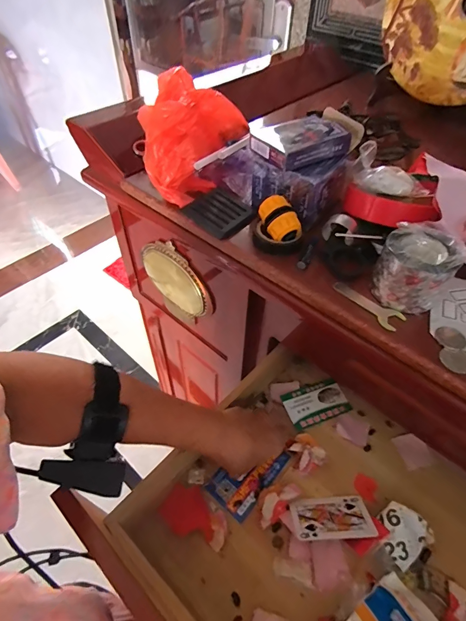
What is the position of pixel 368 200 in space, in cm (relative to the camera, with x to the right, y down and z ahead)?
(13.7, -11.1, 36.0)

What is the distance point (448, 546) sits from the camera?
0.41m

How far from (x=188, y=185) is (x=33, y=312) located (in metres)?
1.54

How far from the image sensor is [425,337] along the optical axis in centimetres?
29.9

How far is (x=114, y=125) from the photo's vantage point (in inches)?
19.06

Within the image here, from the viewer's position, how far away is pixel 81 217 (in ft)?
6.78

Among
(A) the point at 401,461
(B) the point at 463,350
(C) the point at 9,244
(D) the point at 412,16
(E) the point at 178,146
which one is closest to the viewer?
(B) the point at 463,350

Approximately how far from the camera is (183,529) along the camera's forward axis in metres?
0.40

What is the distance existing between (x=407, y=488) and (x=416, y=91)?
59.6 cm

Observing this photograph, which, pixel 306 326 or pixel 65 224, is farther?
pixel 65 224

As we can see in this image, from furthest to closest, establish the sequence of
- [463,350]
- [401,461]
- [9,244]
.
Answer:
[9,244], [401,461], [463,350]

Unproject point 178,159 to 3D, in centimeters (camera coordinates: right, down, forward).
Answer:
(-5.9, -16.4, 38.8)

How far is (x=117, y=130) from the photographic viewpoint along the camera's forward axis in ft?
1.61

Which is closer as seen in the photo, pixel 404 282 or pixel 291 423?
pixel 404 282

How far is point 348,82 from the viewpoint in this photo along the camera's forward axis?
2.190ft

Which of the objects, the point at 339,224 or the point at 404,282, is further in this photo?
the point at 339,224

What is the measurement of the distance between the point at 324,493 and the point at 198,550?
0.16 m

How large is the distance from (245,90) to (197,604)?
3.179 ft

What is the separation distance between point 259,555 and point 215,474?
9.9cm

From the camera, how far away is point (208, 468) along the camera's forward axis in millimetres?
451

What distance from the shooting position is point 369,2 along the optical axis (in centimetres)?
67.9

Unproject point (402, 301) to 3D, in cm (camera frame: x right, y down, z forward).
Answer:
(14.6, -0.8, 30.9)

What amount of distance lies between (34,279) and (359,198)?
1.81 meters
